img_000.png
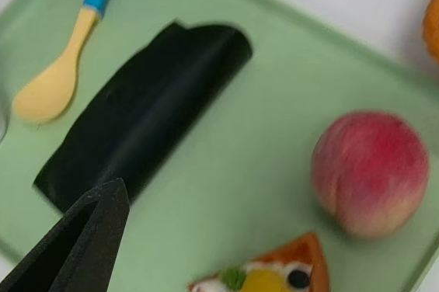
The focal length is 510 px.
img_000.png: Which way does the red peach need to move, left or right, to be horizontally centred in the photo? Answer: left
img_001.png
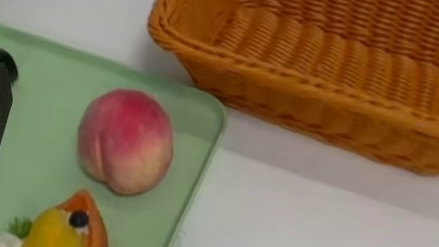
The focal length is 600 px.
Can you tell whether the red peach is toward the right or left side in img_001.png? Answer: left
